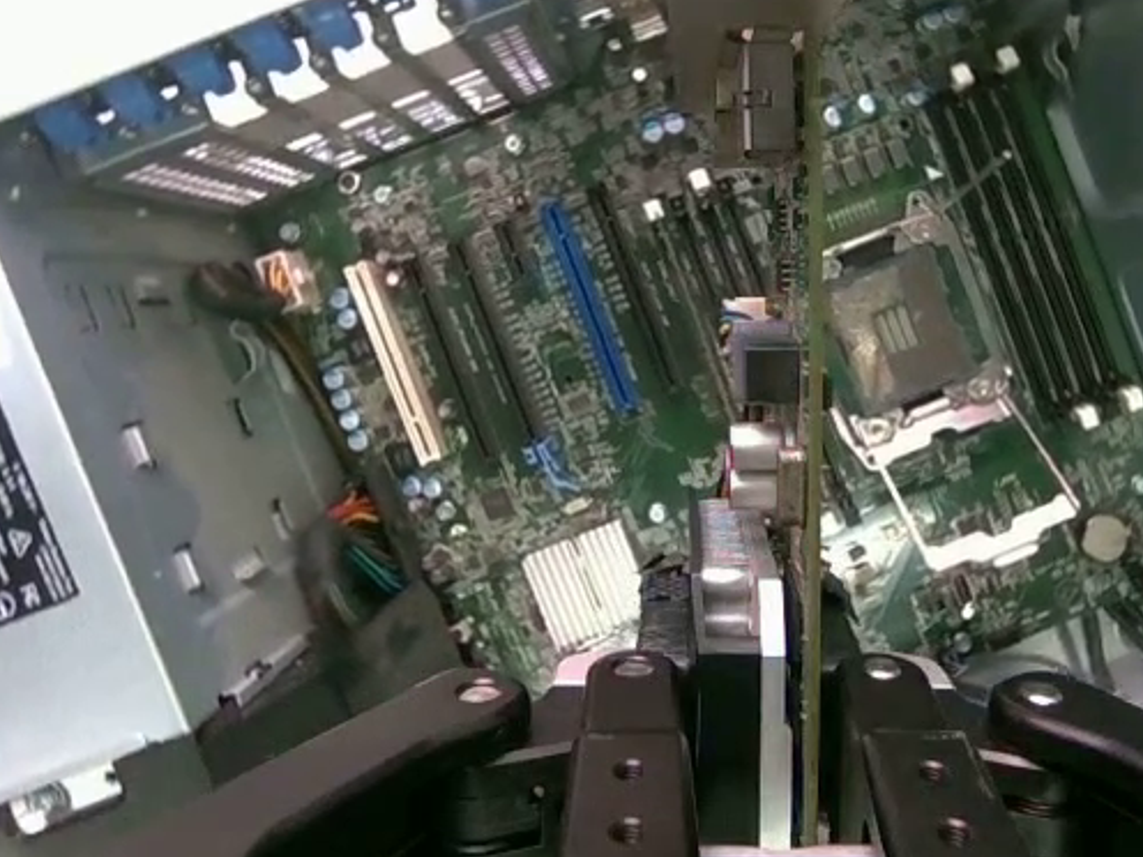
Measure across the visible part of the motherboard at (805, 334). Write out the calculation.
True size ≈ 31.1 cm
Endpoints: (378, 468), (1091, 245)
Size in pixels = √((1091 - 378)² + (468 - 245)²) = 747 px
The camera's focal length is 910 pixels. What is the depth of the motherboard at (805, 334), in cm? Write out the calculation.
Distance from the camera = focal length × true size / size in pixels = 910 × 31.1 / 747 = 37.9 cm
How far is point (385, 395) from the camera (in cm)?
37.6
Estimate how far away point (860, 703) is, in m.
0.099
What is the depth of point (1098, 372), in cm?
37.8
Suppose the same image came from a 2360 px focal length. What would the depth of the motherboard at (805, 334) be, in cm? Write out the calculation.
Distance from the camera = focal length × true size / size in pixels = 2360 × 31.1 / 747 = 98.3 cm
